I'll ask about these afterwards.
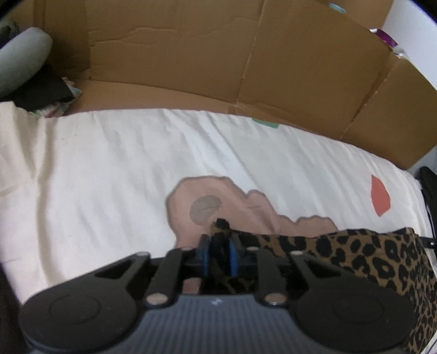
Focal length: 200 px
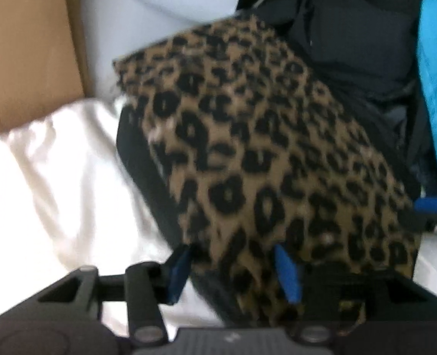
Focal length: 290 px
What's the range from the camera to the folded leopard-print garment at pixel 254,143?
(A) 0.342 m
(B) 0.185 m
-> B
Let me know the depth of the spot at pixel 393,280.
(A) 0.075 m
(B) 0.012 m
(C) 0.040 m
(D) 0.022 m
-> A
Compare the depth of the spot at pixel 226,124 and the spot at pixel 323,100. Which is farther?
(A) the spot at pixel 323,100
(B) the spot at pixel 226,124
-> A
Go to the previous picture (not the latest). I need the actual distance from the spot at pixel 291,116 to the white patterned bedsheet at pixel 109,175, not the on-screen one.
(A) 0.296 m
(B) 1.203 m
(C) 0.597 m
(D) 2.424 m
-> A
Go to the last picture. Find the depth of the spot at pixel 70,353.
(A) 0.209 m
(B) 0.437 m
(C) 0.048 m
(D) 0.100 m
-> C
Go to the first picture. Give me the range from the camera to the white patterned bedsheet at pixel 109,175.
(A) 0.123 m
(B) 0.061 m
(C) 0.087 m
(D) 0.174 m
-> D
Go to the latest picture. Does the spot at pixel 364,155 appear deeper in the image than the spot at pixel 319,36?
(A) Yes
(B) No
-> B
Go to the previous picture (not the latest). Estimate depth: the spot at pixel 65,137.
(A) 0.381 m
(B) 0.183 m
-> B
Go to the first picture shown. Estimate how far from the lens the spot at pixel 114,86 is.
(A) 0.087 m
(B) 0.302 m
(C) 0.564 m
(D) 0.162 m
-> B
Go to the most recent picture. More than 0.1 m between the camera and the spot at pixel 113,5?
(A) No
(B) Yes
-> B
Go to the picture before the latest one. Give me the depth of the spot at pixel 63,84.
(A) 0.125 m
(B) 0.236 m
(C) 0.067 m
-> B
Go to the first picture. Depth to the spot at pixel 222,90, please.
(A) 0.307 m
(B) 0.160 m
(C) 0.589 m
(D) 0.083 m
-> A
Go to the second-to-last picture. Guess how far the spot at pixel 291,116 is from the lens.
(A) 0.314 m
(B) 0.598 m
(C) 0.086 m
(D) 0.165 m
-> A
